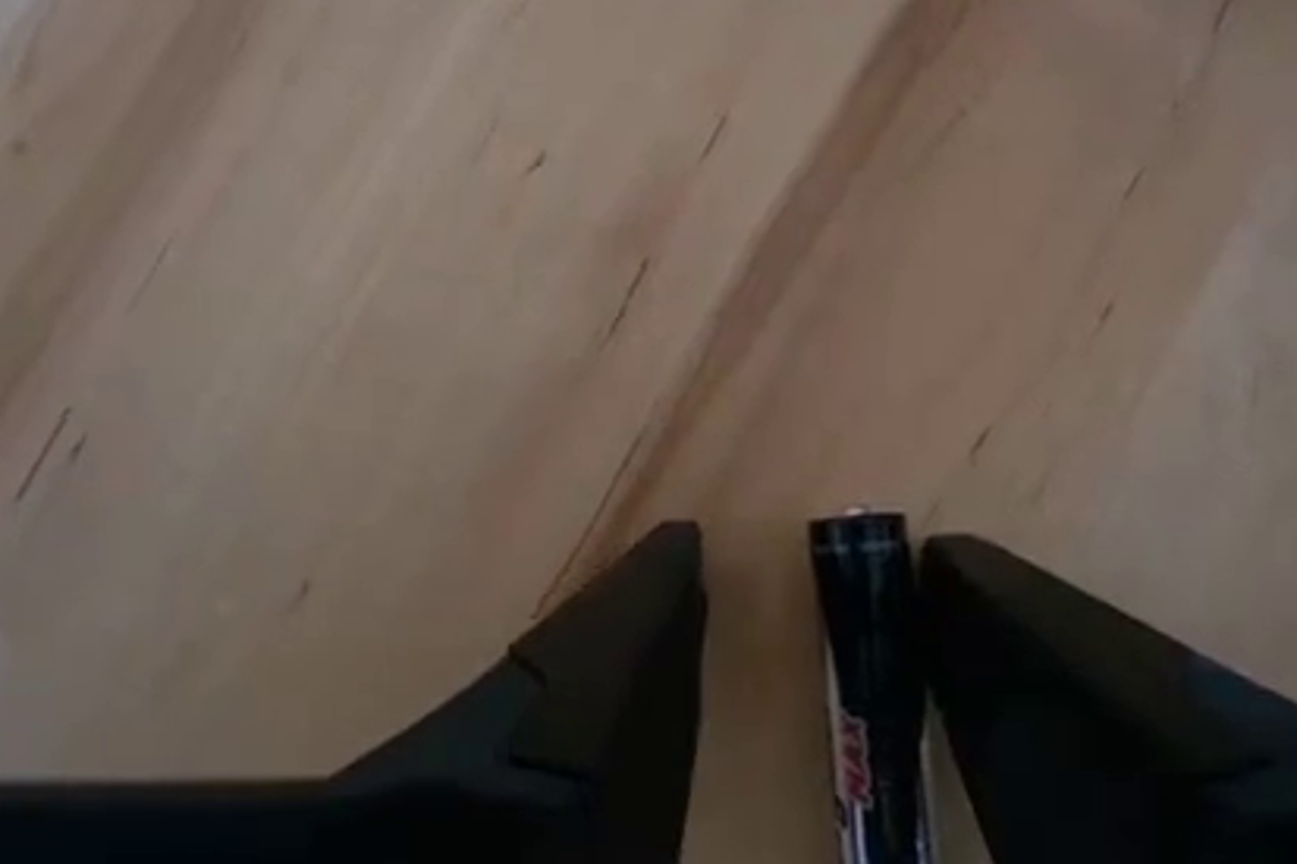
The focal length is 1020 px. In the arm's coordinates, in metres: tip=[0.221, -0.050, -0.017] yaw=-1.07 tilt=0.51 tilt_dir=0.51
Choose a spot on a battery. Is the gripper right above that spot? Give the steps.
Battery: pixel (858, 551)
Going straight down, the gripper lands at: (810, 568)
Error right in the image ≈ 0.004 m
Error up in the image ≈ 0.003 m
Image right, in the arm's axes = (cos(yaw), sin(yaw)) = (cos(-1.07), sin(-1.07)) = (0.480, -0.877)
Image up, in the arm's axes = (-sin(yaw), cos(yaw)) = (0.877, 0.480)
Move = error right * image right + error up * image up = 0.004 * (0.480, -0.877) + 0.003 * (0.877, 0.480) = (0.005, -0.002) m
Goal = tip + move = (0.221, -0.050) + (0.005, -0.002) = (0.226, -0.052) m
Length of the move = sqrt(0.005^2 + (-0.002)^2) = 0.005 m
Lined up (within 0.02 m)? 0.005 < 0.02, so yes
